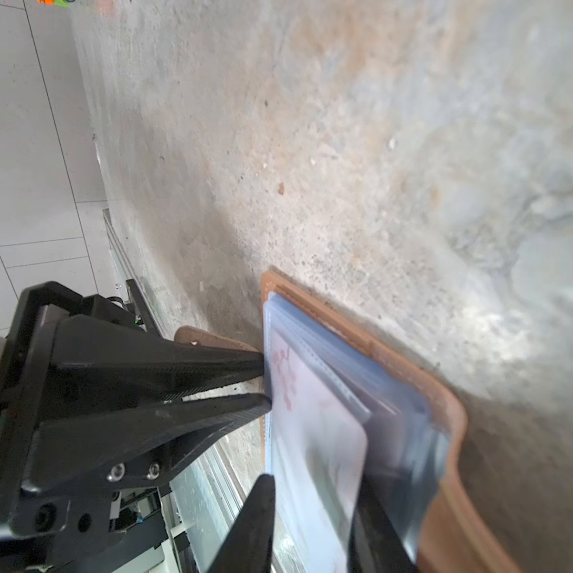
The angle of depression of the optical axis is 30°.
